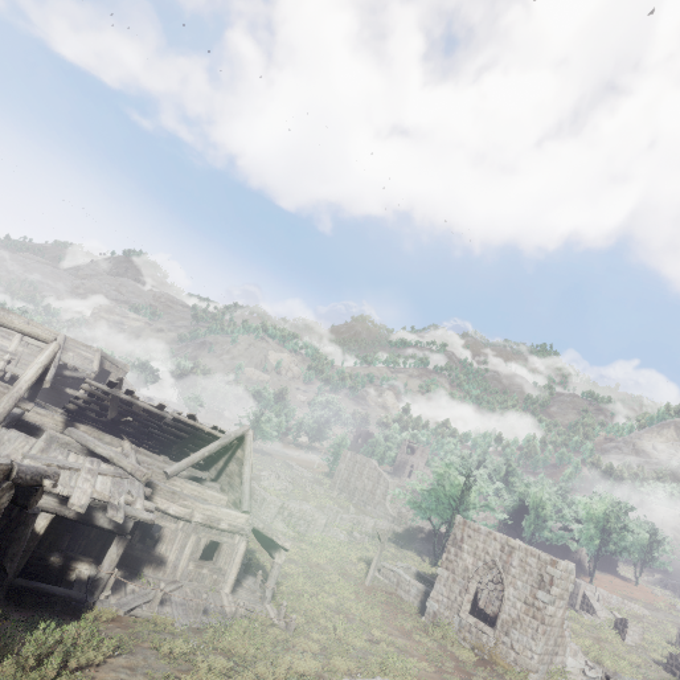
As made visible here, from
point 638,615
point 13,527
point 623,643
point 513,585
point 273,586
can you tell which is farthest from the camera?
point 638,615

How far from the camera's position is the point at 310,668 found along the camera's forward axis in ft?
40.2

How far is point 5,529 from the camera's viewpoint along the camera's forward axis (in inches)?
541

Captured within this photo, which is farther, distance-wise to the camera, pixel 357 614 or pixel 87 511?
pixel 357 614

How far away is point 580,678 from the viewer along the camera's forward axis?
1890cm

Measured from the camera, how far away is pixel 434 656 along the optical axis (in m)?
17.5

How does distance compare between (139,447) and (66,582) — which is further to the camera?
(139,447)

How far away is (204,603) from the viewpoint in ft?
47.1

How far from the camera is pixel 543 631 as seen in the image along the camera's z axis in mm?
18126

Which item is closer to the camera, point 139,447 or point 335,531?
point 139,447

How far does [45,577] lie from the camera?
46.2 feet

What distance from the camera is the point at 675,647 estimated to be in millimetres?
28680

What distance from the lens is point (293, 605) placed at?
1881 centimetres

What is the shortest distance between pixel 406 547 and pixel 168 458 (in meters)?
28.2

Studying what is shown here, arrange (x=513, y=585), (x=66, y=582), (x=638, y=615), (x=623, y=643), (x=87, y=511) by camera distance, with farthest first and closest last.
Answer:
(x=638, y=615)
(x=623, y=643)
(x=513, y=585)
(x=66, y=582)
(x=87, y=511)

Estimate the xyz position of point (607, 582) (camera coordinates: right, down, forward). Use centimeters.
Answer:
(3192, 2911, 4745)

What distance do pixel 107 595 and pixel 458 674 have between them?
543 inches

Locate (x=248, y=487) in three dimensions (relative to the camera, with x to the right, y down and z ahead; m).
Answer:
(-3.98, 6.60, 18.58)

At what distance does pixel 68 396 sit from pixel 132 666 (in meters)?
25.4

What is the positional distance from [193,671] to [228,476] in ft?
36.4

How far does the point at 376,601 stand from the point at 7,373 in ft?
79.0

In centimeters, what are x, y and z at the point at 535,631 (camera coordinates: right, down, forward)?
(894, 1342, 1831)

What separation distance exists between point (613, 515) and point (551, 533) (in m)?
7.16
